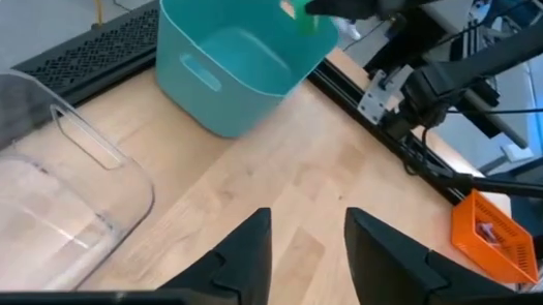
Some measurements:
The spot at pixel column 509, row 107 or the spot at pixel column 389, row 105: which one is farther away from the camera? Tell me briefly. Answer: Probably the spot at pixel column 509, row 107.
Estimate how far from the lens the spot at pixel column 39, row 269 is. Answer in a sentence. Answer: The camera is 29 cm from the spot at pixel column 39, row 269.
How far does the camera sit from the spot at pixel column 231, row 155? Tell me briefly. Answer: Close to 46 cm.
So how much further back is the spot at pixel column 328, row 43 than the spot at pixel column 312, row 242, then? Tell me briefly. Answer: Just about 12 cm.
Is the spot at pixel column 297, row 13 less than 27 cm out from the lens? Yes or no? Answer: No
